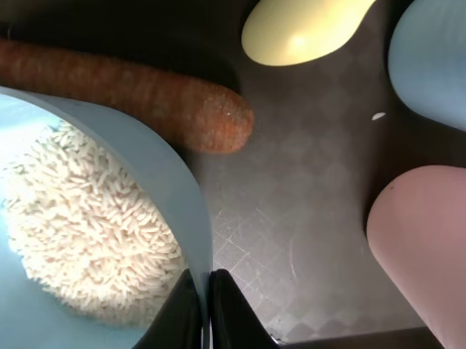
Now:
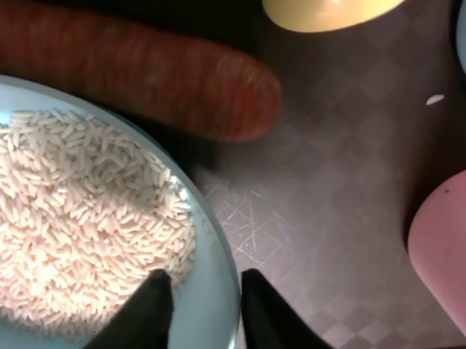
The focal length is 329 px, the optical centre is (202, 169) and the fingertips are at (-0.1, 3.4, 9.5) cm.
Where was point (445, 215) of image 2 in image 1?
[392, 208]
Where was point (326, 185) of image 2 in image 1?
[298, 184]
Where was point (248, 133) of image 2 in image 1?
[229, 149]
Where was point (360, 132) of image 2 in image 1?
[322, 142]
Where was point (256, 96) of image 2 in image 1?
[233, 124]
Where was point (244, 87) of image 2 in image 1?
[224, 118]
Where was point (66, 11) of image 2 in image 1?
[95, 61]
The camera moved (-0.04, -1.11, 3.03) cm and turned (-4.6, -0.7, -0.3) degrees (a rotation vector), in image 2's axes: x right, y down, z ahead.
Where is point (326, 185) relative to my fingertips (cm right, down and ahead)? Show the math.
Match in image 1: (298, 184)
Lens distortion: small
Without the rotation = (298, 184) rotated by (4.6, 0.7, 0.3) degrees = (302, 158)
Disparity in y = 158 - 185 = -27 px
Pixels from centre = 158 - 169 = -11 px
Depth = (focal length · move down - pixels from centre · move ahead) / disparity = (329 · (-1.11) - (-11) · 3.03) / (-27) = (-365.19 - (-33.33)) / (-27) = -331.86 / (-27) = 12.3 cm
Right of the camera = (x - centre x) · depth / focal length = (326 - 202) · 12.3 / 329 = 4.6 cm
Down from the camera = (y - centre y) · depth / focal length = (185 - 169) · 12.3 / 329 = 0.6 cm
Offset = (right, down, depth) - fingertips = (4.6, 0.6, 12.3) - (-0.1, 3.4, 9.5) = (4.7, -2.8, 2.8) cm
Between the fingers? no
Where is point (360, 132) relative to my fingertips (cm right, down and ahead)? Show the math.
Match in image 1: (322, 142)
Lens distortion: small
Without the rotation = (322, 142) rotated by (4.6, 0.7, 0.3) degrees = (328, 116)
Disparity in x = 328 - 360 = -32 px
Pixels from centre = 328 - 202 = 126 px
Depth = (focal length · move right - pixels from centre · move ahead) / disparity = (329 · (-0.04) - 126 · 3.03) / (-32) = (-13.16 - 381.78) / (-32) = -394.94 / (-32) = 12.3 cm
Right of the camera = (x - centre x) · depth / focal length = (360 - 202) · 12.3 / 329 = 5.9 cm
Down from the camera = (y - centre y) · depth / focal length = (132 - 169) · 12.3 / 329 = -1.4 cm
Offset = (right, down, depth) - fingertips = (5.9, -1.4, 12.3) - (-0.1, 3.4, 9.5) = (6.0, -4.8, 2.8) cm
Between the fingers? no
